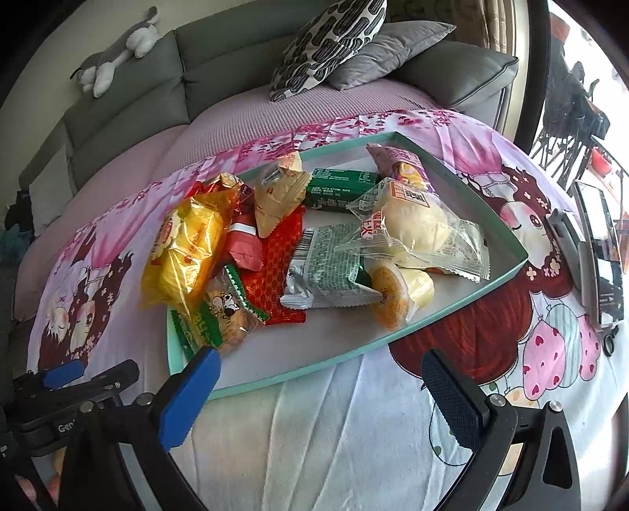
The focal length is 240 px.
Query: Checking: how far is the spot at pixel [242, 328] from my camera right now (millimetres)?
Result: About 158 millimetres.
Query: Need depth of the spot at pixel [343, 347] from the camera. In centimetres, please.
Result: About 16.3 centimetres.
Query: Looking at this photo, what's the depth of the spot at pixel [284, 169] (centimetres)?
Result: About 18.6 centimetres.
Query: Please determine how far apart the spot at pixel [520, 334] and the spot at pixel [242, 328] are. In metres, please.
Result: About 0.213 metres.
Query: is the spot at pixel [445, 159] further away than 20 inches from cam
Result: No.
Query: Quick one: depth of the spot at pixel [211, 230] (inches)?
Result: About 6.6 inches.
